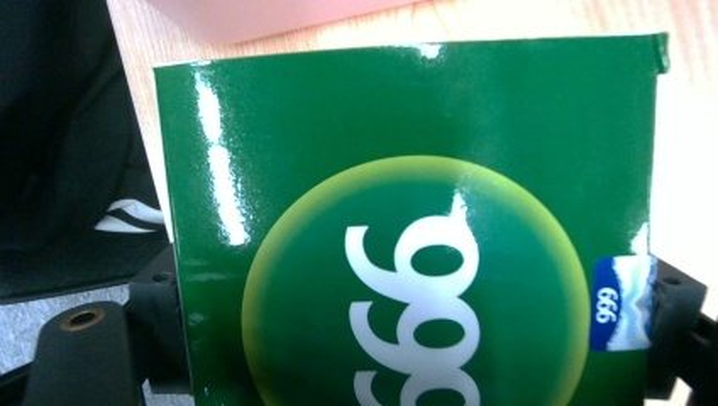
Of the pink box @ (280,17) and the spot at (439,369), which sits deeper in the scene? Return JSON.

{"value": "pink box @ (280,17)"}

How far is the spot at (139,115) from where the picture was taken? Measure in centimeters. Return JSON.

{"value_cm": 16}

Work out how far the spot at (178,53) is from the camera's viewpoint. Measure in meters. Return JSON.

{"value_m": 0.16}

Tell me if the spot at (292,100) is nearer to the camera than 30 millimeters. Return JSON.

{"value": false}

